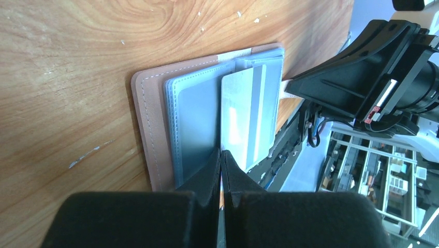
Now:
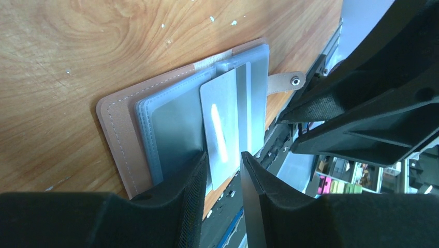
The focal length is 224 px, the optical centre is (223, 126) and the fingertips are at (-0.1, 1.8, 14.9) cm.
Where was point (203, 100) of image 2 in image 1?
[223, 91]
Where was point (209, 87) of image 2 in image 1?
[229, 80]
